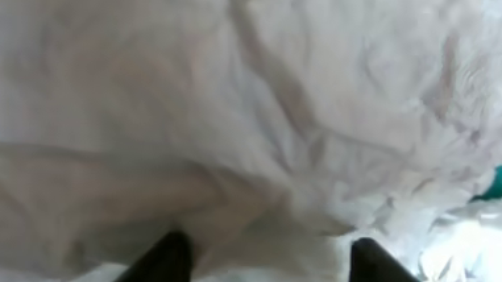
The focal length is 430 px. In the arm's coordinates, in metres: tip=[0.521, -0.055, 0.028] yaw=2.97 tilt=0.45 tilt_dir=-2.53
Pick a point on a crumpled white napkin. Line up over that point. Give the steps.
Crumpled white napkin: pixel (243, 63)
Where the gripper would land: (254, 236)
Gap right in the picture ~ -0.002 m
Gap up in the picture ~ 0.042 m
Picture right, in the arm's axes = (cos(yaw), sin(yaw)) = (cos(2.97), sin(2.97)) = (-0.985, 0.171)
Picture up, in the arm's axes = (-sin(yaw), cos(yaw)) = (-0.171, -0.985)
Move = gap right * picture right + gap up * picture up = -0.002 * (-0.985, 0.171) + 0.042 * (-0.171, -0.985) = (-0.005, -0.042) m
Target = tip + move = (0.521, -0.055) + (-0.005, -0.042) = (0.516, -0.097) m
Length of the move = sqrt((-0.005)**2 + (-0.042)**2) = 0.042 m
Lined up before the move (within 0.02 m)? 0.042 >= 0.02, so no
